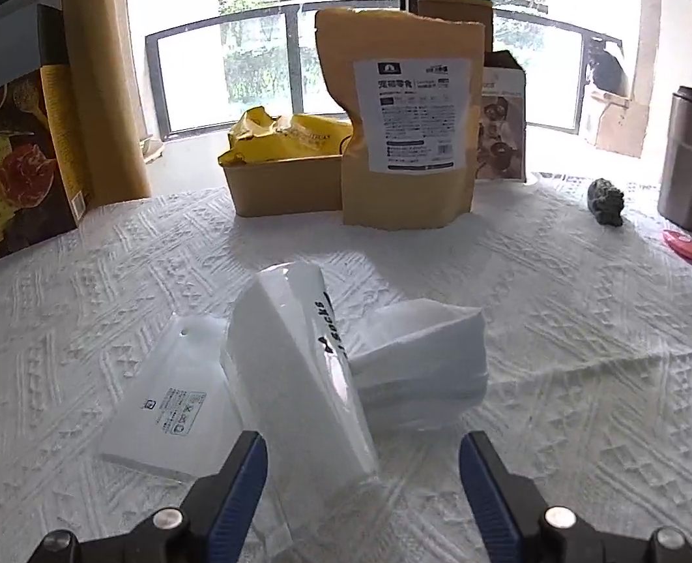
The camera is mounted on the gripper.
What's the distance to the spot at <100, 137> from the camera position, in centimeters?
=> 45.2 centimeters
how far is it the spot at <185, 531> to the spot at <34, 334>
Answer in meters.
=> 0.285 meters
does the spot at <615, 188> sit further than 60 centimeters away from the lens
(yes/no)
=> no
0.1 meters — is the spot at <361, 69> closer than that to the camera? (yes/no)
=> no
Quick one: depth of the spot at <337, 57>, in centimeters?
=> 26.9 centimeters
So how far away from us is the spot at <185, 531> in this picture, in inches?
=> 2.6 inches
